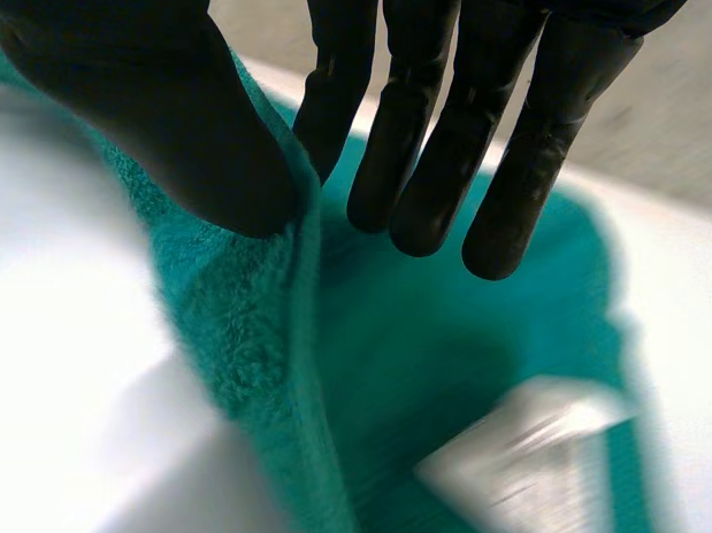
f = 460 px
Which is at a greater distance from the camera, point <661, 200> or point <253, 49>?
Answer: point <253, 49>
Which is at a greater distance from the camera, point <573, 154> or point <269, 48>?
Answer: point <269, 48>
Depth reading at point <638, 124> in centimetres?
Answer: 54.4
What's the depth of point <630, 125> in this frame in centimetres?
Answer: 54.8
